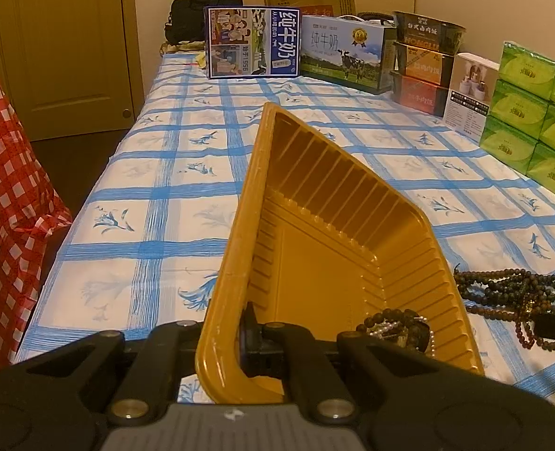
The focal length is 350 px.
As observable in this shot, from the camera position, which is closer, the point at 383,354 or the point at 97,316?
the point at 383,354

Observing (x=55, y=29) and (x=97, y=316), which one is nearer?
(x=97, y=316)

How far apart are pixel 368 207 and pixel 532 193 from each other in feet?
1.41

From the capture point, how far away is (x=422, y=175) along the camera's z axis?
1.732 ft

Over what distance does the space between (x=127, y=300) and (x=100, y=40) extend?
5.871 ft

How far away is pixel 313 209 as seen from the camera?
341mm

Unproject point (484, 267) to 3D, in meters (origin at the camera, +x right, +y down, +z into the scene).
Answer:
(0.245, 0.049, 0.358)

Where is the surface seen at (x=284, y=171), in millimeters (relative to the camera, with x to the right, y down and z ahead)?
(7, -50, 319)

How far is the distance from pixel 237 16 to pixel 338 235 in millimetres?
810

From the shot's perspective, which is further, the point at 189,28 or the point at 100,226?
the point at 189,28

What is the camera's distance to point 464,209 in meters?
0.46

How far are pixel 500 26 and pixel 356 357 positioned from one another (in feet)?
5.51

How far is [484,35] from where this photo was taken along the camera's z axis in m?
1.23

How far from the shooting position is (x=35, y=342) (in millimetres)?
229

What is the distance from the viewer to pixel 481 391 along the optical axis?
58mm

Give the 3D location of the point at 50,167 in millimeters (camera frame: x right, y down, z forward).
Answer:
(-1142, -299, 1496)

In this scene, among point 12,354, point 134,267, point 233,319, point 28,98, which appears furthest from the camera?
point 28,98

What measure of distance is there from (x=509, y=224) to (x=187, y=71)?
0.99 metres

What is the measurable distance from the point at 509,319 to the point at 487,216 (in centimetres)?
20.0

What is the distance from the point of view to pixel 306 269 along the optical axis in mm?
277

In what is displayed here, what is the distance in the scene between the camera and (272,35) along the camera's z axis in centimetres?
92.4

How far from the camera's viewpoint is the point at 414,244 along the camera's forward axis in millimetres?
335

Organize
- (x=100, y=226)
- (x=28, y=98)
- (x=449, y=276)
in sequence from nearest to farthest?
(x=449, y=276), (x=100, y=226), (x=28, y=98)
